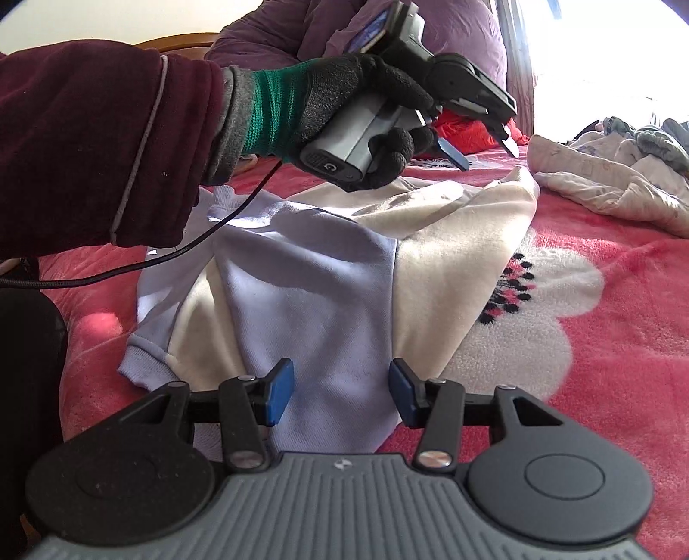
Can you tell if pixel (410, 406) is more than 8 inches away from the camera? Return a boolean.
false
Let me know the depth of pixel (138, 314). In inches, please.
It's 9.0 inches away.
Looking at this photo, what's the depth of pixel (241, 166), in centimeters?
Around 60.0 centimeters.
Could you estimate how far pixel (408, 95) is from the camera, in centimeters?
Its depth is about 19.1 centimeters.
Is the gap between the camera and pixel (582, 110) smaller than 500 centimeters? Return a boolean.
true
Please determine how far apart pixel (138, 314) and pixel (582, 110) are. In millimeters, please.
~3409 millimeters
